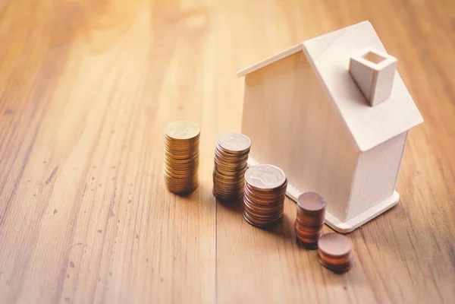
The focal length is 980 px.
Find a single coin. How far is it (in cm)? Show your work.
Location: (265, 176)
Edges: (245, 175), (285, 178)
Size in the image = sqrt((285 - 245)^2 + (178 - 175)^2) = 40 px
Actual size ≈ 2.6 cm
Depth = focal length * actual size / size in the image = 980 * 2.6 / 40 = 63.7 cm
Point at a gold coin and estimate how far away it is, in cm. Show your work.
Location: (182, 130)
Edges: (164, 131), (200, 130)
Size in the image = sqrt((200 - 164)^2 + (131 - 130)^2) = 36 px
Actual size ≈ 2.3 cm
Depth = focal length * actual size / size in the image = 980 * 2.3 / 36 = 62.6 cm
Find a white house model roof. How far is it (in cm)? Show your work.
Location: (348, 91)
Edges: (304, 41), (404, 131)
Size in the image = sqrt((404 - 304)^2 + (131 - 41)^2) = 135 px
Actual size ≈ 8.2 cm
Depth = focal length * actual size / size in the image = 980 * 8.2 / 135 = 59.5 cm
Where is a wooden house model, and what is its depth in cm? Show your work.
Location: (333, 121)
Edges: (302, 42), (369, 219)
Size in the image = sqrt((369 - 302)^2 + (219 - 42)^2) = 189 px
Actual size ≈ 11.8 cm
Depth = focal length * actual size / size in the image = 980 * 11.8 / 189 = 61.2 cm
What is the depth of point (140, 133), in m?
0.717
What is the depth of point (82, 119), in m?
0.729
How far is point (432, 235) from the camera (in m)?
0.622
